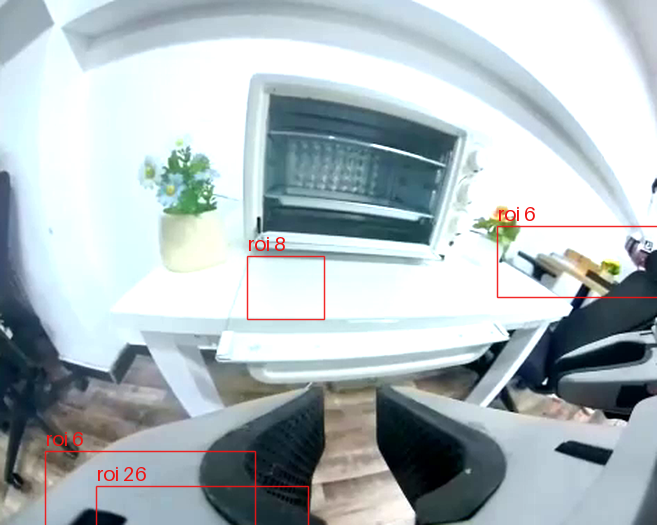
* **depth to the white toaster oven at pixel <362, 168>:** 53.7 cm.
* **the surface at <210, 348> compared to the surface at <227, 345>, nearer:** The surface at <227, 345>.
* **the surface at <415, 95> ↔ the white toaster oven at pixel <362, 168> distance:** 41.2 cm.
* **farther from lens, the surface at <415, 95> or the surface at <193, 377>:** The surface at <415, 95>.
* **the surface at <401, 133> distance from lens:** 35.1 cm.
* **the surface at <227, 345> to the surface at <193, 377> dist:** 18.7 cm.
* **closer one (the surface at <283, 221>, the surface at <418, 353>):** The surface at <418, 353>.
